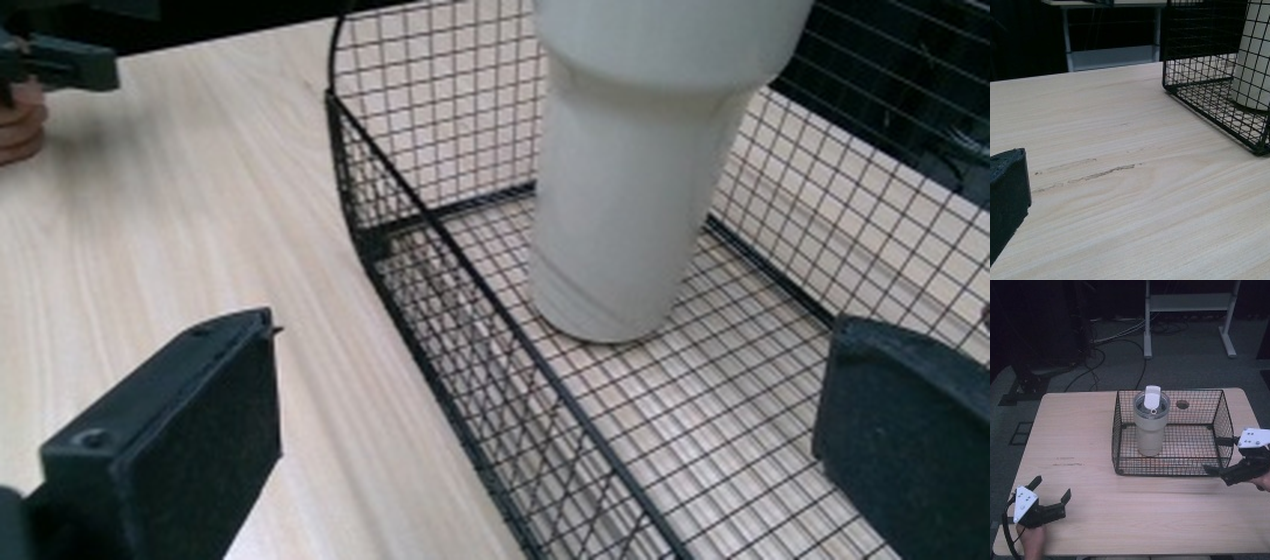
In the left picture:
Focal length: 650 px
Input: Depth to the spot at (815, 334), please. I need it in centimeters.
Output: 34.4 centimeters.
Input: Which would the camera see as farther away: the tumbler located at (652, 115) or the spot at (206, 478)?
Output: The tumbler located at (652, 115).
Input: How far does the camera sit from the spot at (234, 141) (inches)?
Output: 17.8 inches.
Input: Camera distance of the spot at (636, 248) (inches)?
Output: 11.0 inches.
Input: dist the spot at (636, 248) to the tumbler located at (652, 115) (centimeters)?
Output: 6.7 centimeters.
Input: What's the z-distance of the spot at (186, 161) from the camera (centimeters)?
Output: 43.1 centimeters.
